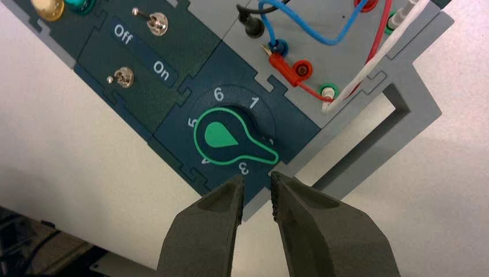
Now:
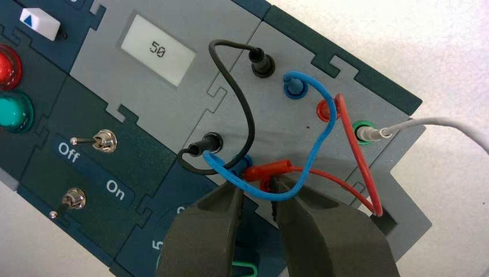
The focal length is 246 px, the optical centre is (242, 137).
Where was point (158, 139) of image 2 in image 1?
[206, 24]
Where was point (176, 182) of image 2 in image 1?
[216, 64]
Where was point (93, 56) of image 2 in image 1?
out of view
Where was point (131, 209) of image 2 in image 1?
[173, 88]
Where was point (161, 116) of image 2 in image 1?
[211, 3]
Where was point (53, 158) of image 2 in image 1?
[108, 40]
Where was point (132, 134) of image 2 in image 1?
[182, 19]
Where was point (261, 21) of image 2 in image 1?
out of view
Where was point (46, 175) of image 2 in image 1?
[100, 55]
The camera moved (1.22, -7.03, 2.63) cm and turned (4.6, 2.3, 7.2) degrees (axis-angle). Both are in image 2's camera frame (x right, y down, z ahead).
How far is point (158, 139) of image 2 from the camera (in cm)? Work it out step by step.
Same point in image 1: (206, 24)
Lens distortion: small
Without the rotation = (206, 24) rotated by (-4.6, -2.3, -7.2) degrees = (185, 52)
Parallax in y = 52 − 139 = -87 px
Pixels from centre = 52 − 137 = -85 px
Depth = (focal length × move down − pixels from centre × move ahead) ÷ parallax = (246 × (-7.03) − (-85) × 2.63) ÷ (-87) = (-1729.38 − (-223.55)) ÷ (-87) = -1505.83 ÷ (-87) = 17.3 cm
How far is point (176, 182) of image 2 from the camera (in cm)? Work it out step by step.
Same point in image 1: (216, 64)
Lens distortion: small
Without the rotation = (216, 64) rotated by (-4.6, -2.3, -7.2) degrees = (199, 89)
Parallax in y = 89 − 182 = -93 px
Pixels from centre = 89 − 137 = -48 px
Depth = (focal length × move down − pixels from centre × move ahead) ÷ parallax = (246 × (-7.03) − (-48) × 2.63) ÷ (-93) = (-1729.38 − (-126.24)) ÷ (-93) = -1603.14 ÷ (-93) = 17.2 cm
